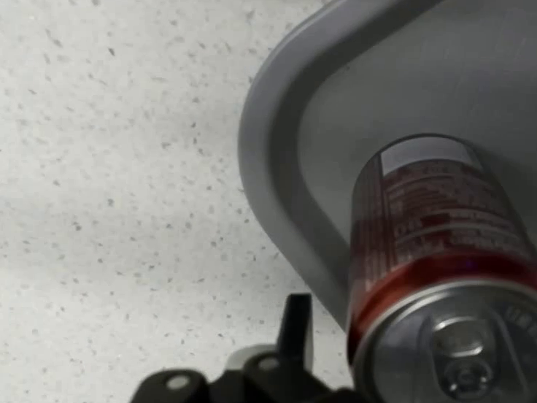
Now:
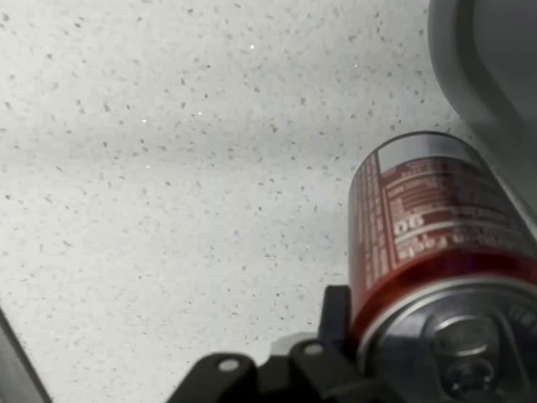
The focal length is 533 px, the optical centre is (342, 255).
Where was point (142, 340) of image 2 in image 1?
out of view
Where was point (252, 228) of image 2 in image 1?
[53, 329]
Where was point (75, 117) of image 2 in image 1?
out of view
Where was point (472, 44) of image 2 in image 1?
[296, 172]
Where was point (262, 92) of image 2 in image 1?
[62, 186]
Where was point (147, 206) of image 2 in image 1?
out of view
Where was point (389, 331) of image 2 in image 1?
moved
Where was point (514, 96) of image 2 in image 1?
[345, 231]
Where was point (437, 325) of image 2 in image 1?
moved
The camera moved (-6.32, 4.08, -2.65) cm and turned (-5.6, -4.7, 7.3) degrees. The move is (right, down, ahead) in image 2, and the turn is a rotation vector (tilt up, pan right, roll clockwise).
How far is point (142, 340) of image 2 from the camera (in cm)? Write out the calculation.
In image 1: out of view, so can't triangulate
Depth by eye ~ 34.6 cm
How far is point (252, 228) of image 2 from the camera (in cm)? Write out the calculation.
In image 1: (53, 329)
Lens distortion: small
Without the rotation = (53, 329) rotated by (5.6, 4.7, -7.3) degrees = (118, 306)
Shift in x = 118 - 252 = -134 px
Pixels from centre = 118 - 342 = -224 px
Depth = (focal length * move right - pixels from centre * move ahead) / shift = (533 * (-6.32) - (-224) * (-2.65)) / (-134) = (-3368.56 - 593.6) / (-134) = -3962.16 / (-134) = 29.6 cm
